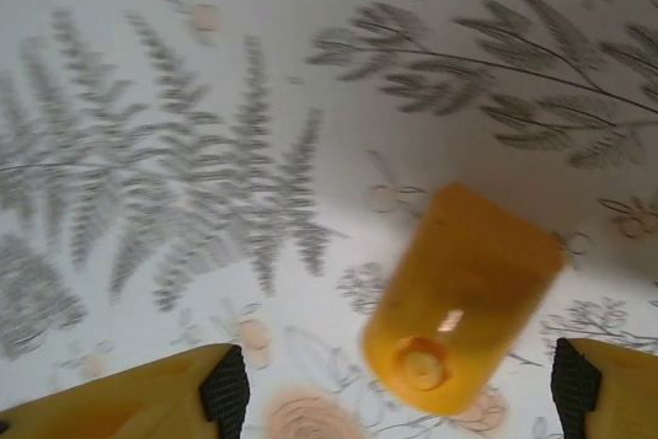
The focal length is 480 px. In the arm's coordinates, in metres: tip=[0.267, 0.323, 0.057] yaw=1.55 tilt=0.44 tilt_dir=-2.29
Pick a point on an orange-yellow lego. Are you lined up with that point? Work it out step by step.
Orange-yellow lego: pixel (461, 299)
Going straight down, the gripper lands at: (416, 336)
Offset right in the image ≈ 0.009 m
Offset up in the image ≈ 0.008 m
Image right, in the arm's axes = (cos(yaw), sin(yaw)) = (cos(1.55), sin(1.55)) = (0.021, 1.000)
Image up, in the arm's axes = (-sin(yaw), cos(yaw)) = (-1.000, 0.021)
Move = offset right * image right + offset up * image up = 0.009 * (0.021, 1.000) + 0.008 * (-1.000, 0.021) = (-0.008, 0.009) m
Goal = tip + move = (0.267, 0.323) + (-0.008, 0.009) = (0.259, 0.332) m
Distance to move = sqrt((-0.008)^2 + 0.009^2) = 0.012 m
Lined up (within 0.02 m)? 0.012 < 0.02, so yes
